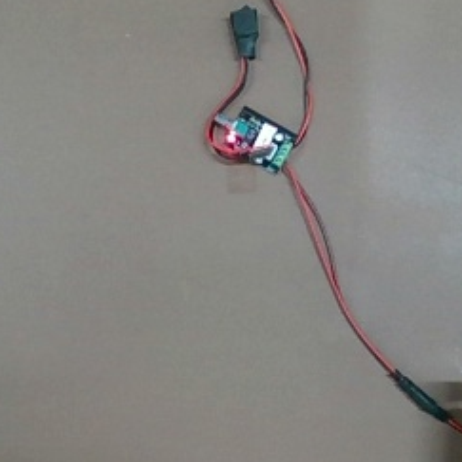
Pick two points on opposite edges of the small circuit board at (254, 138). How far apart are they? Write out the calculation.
Actual span ≈ 6.1 cm
Edge pixels: (219, 118), (287, 156)
Span in the image = sqrt((287 - 219)^2 + (156 - 118)^2) = 78 px
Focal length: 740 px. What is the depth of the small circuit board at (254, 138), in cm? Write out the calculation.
Depth = focal length * actual span / span in the image = 740 * 6.1 / 78 = 57.9 cm
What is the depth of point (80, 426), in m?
0.602
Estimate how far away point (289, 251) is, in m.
0.594
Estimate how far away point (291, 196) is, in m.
0.590
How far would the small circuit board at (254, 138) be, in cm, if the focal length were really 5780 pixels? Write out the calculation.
Depth = focal length * actual span / span in the image = 5780 * 6.1 / 78 = 452.0 cm
